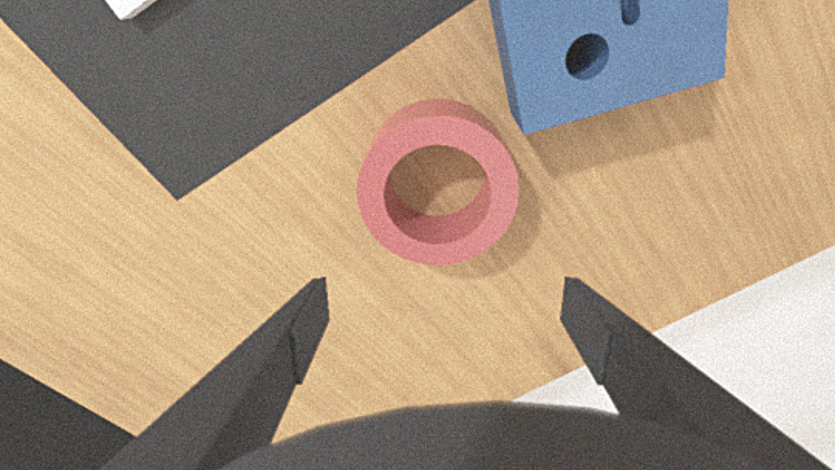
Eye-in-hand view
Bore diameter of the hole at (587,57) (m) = 0.025
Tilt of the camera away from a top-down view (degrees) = 29
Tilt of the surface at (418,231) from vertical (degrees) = 1
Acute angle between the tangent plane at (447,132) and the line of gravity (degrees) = 90
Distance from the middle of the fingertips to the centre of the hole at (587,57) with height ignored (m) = 0.098
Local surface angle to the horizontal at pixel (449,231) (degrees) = 90
